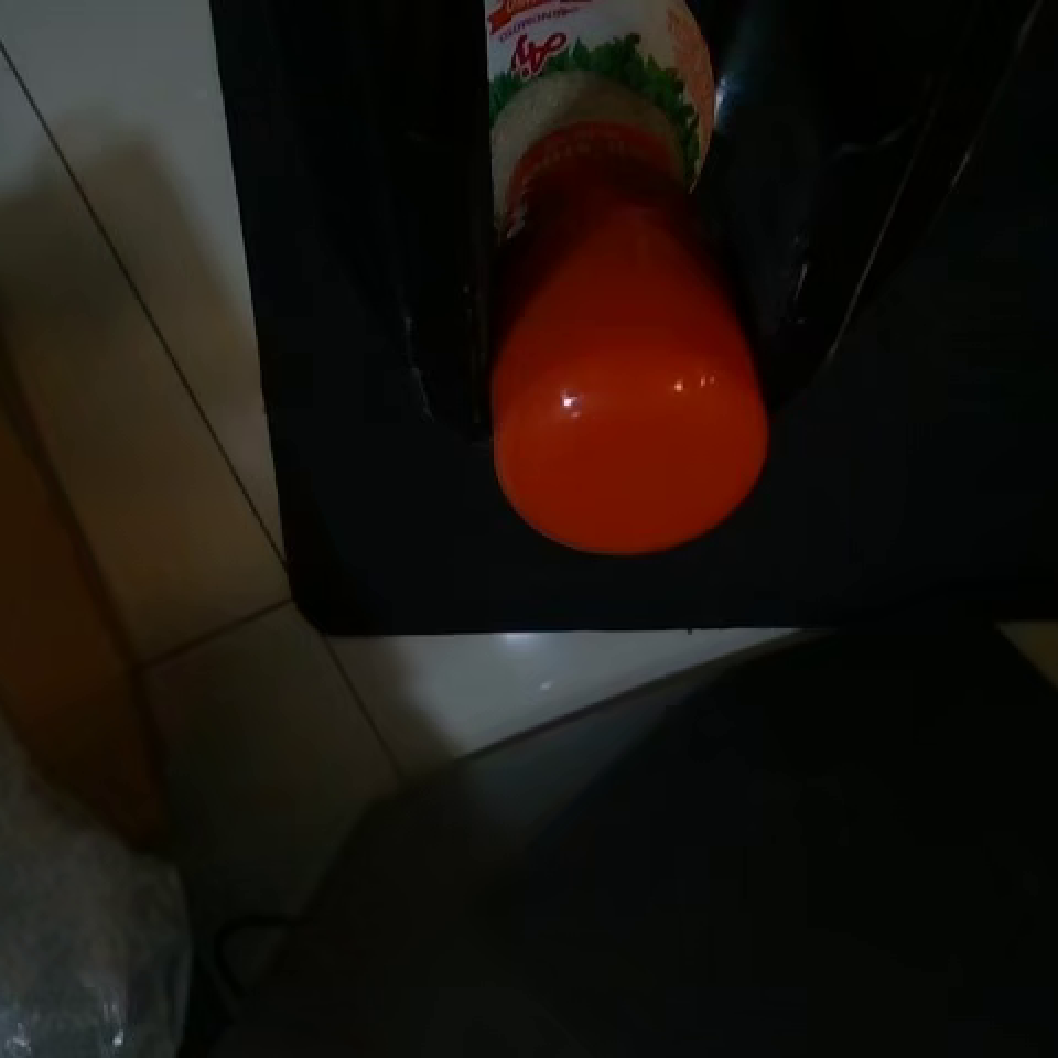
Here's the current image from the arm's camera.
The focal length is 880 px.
Query: What is the length of the orange cap at its widest or tallest, whichever is longer? Round it.
Result: approximately 3 centimeters
Query: More than 1 centimeter wide: is that true of the orange cap?
Result: yes
Query: So how far away from us is the orange cap in this picture? Round it.
Result: approximately 7 centimeters
